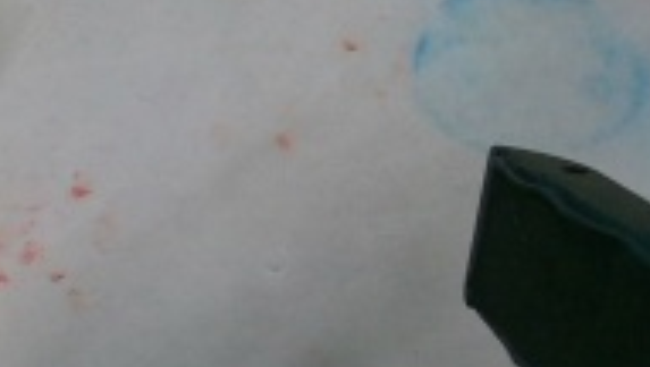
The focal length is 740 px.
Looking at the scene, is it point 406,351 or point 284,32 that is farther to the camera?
point 284,32

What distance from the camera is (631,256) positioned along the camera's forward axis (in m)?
0.084

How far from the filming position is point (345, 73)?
0.562 ft

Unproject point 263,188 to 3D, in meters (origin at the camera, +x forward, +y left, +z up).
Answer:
(0.156, 0.013, -0.001)

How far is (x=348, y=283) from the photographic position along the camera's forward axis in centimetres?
14.3

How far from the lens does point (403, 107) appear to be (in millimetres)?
165

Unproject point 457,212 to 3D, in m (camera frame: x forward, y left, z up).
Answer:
(0.151, -0.025, -0.006)

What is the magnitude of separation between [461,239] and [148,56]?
0.086 m

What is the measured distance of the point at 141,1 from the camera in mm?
189

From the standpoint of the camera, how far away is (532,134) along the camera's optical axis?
0.523ft

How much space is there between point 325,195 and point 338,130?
1.6 cm

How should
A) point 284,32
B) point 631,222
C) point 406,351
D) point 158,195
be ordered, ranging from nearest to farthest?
point 631,222, point 406,351, point 158,195, point 284,32

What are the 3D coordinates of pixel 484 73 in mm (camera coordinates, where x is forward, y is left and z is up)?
(169, -32, 23)

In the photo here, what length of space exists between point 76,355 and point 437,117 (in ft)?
0.292

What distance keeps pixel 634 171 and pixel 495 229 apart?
5.9 centimetres

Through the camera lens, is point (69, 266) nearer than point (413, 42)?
Yes

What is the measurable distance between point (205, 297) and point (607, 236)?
0.079 metres

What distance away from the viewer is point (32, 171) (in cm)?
16.2

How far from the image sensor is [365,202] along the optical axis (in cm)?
15.3

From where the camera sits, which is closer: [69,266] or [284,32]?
[69,266]

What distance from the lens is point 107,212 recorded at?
155mm

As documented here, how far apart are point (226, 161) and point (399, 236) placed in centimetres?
4.0

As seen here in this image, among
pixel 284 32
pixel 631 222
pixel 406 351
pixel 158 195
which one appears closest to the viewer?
pixel 631 222
